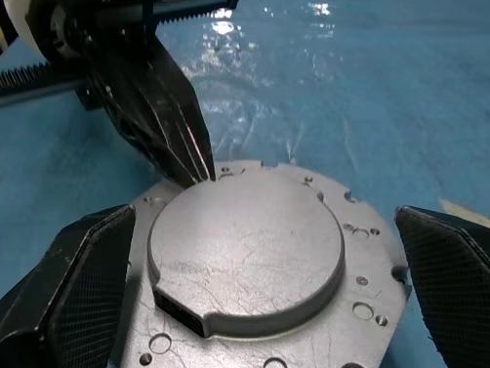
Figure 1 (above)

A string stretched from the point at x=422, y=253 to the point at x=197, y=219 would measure 5.6 centimetres.
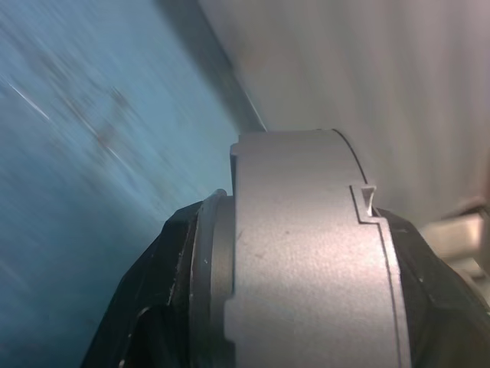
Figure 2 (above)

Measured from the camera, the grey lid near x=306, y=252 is 6.3 centimetres away.
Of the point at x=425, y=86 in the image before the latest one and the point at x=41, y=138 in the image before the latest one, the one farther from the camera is the point at x=425, y=86 in the image before the latest one.
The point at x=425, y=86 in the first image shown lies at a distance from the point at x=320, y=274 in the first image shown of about 24.8 centimetres.
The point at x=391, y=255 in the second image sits 6.4 centimetres from the camera.
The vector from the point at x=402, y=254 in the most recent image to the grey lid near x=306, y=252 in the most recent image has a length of 2.3 centimetres.
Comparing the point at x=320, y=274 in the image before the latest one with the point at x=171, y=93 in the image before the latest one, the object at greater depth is the point at x=171, y=93 in the image before the latest one.
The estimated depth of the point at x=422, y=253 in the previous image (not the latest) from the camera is 9.1 centimetres.
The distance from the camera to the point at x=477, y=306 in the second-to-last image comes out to 7.2 centimetres.
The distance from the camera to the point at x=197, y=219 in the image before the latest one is 10.5 centimetres.
